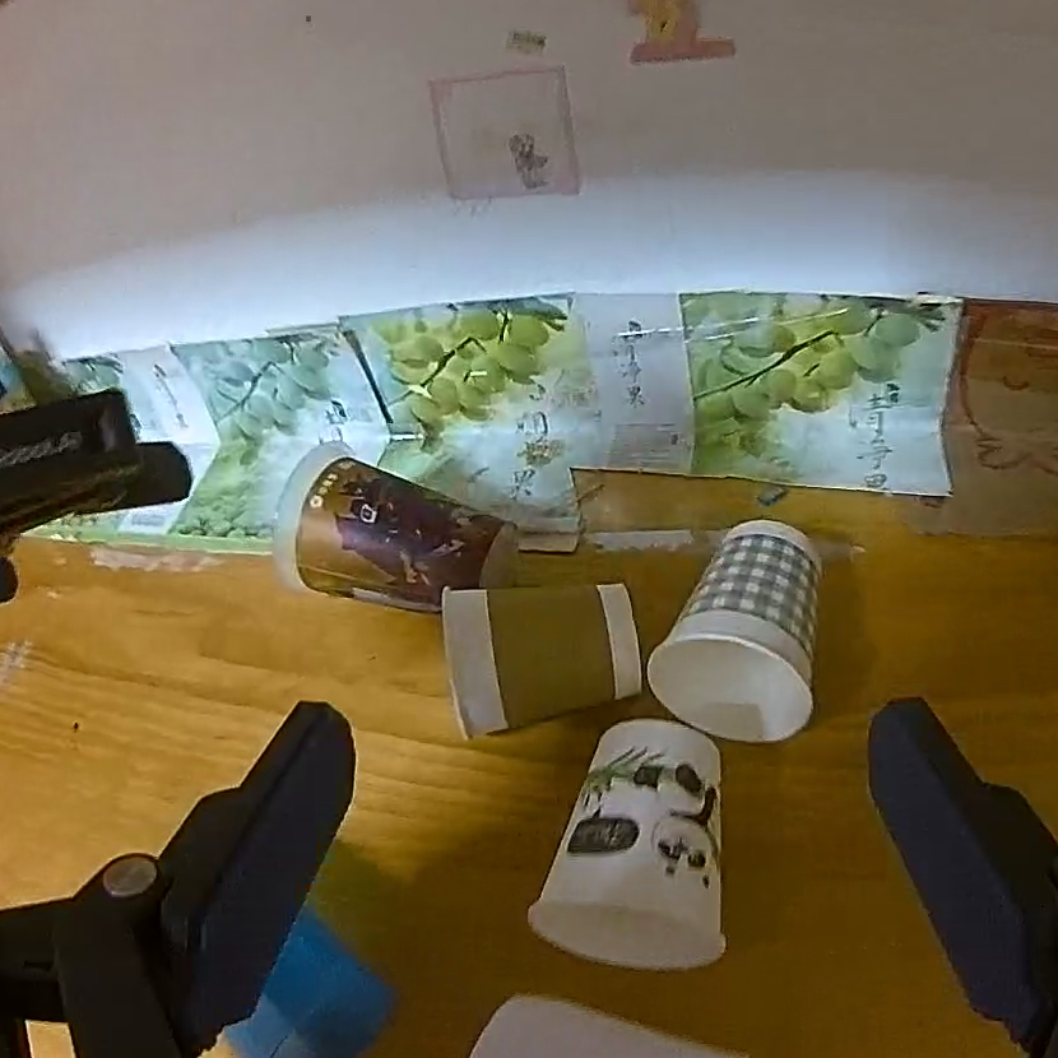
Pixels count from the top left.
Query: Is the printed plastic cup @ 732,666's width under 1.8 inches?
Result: Nope
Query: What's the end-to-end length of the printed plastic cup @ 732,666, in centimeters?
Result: 9.8 centimeters
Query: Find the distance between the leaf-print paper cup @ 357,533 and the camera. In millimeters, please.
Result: 377 millimeters
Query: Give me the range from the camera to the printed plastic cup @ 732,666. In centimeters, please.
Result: 31.7 centimeters
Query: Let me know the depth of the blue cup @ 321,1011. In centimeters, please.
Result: 22.8 centimeters
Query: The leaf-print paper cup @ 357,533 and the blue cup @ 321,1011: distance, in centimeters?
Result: 22.7 centimeters
